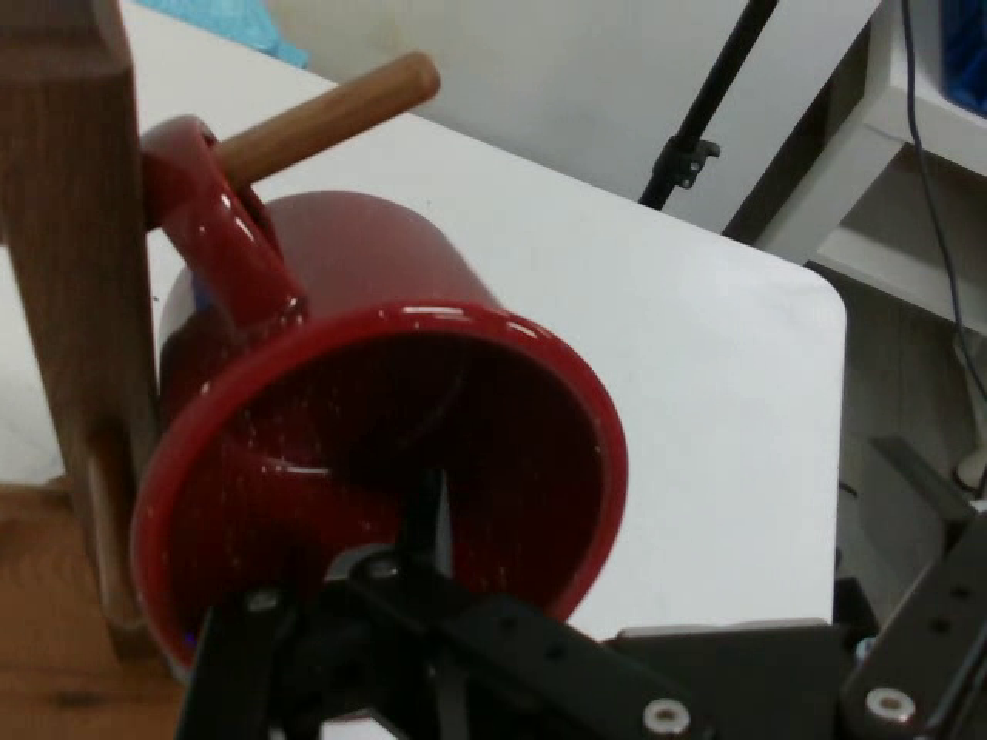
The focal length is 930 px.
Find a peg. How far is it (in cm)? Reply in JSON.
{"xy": [326, 116], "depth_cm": 17.5}
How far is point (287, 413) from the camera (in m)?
0.26
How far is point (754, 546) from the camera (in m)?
0.49
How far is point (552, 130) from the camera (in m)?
1.12
